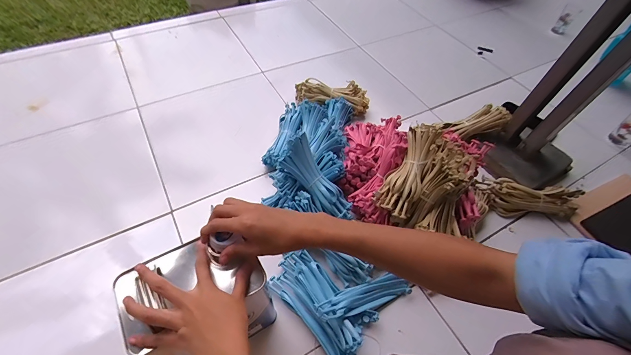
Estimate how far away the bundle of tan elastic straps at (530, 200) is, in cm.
73.2
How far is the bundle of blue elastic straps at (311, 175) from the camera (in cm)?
66.0
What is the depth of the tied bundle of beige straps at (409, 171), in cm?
61.8
